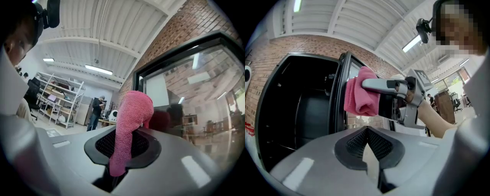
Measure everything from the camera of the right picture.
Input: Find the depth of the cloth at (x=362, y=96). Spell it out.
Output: One hundred sixteen millimetres.
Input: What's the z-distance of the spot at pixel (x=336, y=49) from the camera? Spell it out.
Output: Seven hundred eighty-one millimetres.
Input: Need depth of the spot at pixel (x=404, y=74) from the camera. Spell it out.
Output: Two thousand four hundred fifty millimetres.
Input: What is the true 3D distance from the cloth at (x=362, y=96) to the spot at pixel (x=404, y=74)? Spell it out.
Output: Three thousand one hundred sixty millimetres.
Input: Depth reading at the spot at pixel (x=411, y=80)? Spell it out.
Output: One hundred twelve millimetres.
